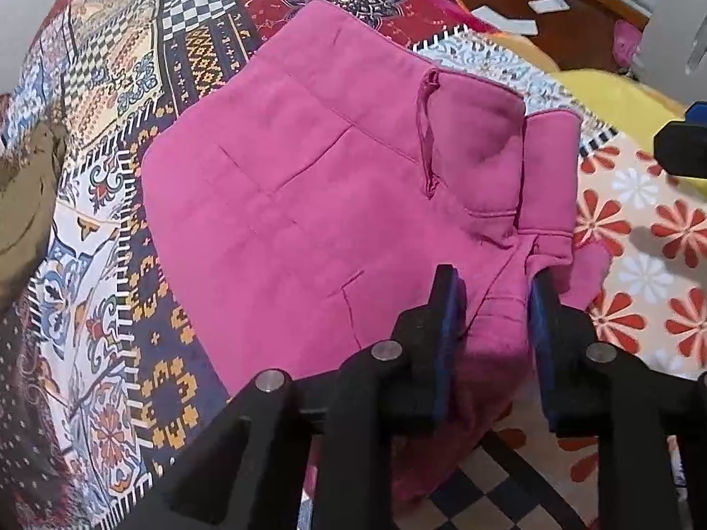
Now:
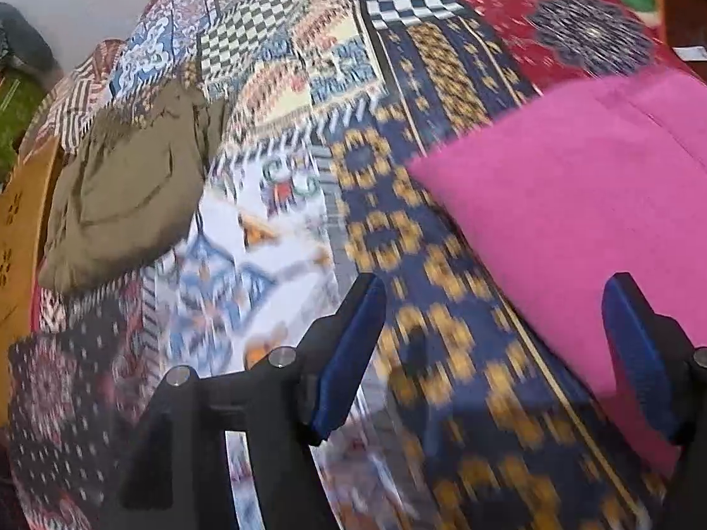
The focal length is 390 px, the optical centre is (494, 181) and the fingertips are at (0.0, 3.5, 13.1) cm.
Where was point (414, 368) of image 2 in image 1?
[143, 297]
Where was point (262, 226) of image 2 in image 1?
[91, 220]
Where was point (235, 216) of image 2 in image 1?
[75, 218]
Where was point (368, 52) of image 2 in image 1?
[154, 63]
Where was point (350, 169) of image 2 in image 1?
[139, 161]
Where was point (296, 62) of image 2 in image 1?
[110, 84]
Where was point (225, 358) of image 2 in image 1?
[67, 324]
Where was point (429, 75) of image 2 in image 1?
[192, 71]
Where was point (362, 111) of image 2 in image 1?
[147, 113]
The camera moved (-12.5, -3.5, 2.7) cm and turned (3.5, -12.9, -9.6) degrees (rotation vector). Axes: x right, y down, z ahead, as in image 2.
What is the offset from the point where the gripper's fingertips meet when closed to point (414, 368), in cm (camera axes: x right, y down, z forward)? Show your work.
Same point in image 1: (143, 297)
Lens distortion: too large to triangulate
Depth ≈ 14.1 cm
Right of the camera ≈ -3.2 cm
Down from the camera ≈ 7.5 cm
Offset = (right, down, depth) - fingertips = (-3.2, 7.5, 14.1) - (0.0, 3.5, 13.1) = (-3.2, 4.0, 1.0) cm
Is that point where the fingertips would close? no
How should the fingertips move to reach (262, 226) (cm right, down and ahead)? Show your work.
Same point in image 1: (91, 220)
Lens distortion: too large to triangulate
Depth ≈ 21.5 cm
Right of the camera ≈ -14.8 cm
Down from the camera ≈ 2.9 cm
Offset = (right, down, depth) - fingertips = (-14.8, 2.9, 21.5) - (0.0, 3.5, 13.1) = (-14.8, -0.6, 8.4) cm
Is that point where the fingertips would close? no
